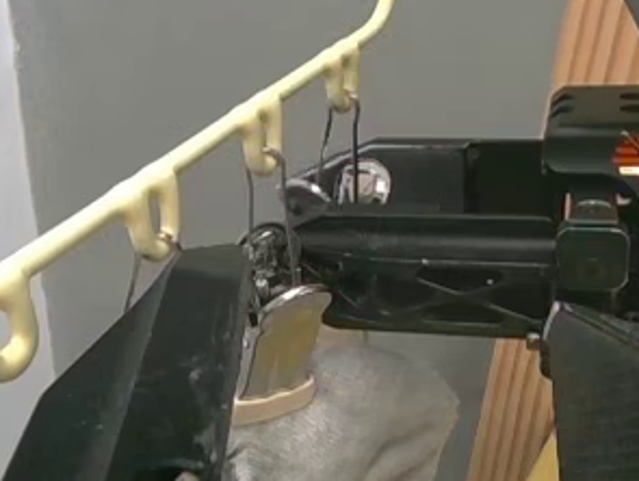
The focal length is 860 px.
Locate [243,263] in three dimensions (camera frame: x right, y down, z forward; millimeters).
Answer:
(-8, 2, 91)

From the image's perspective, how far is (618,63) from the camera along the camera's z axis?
16.05 inches

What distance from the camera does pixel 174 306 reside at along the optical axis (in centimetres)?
7.9

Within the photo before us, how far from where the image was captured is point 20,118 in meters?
0.925

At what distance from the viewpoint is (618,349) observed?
0.086 m

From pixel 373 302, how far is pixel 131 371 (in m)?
0.084

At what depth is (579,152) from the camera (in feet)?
0.487

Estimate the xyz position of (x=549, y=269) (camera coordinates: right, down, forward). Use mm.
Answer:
(39, 5, 143)

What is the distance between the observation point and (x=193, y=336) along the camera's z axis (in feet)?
0.248

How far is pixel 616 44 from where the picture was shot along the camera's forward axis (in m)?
0.402

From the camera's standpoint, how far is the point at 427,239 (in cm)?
14.8

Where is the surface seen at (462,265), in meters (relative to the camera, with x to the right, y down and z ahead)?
(0.025, 0.004, 0.146)

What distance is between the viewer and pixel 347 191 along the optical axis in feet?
0.544
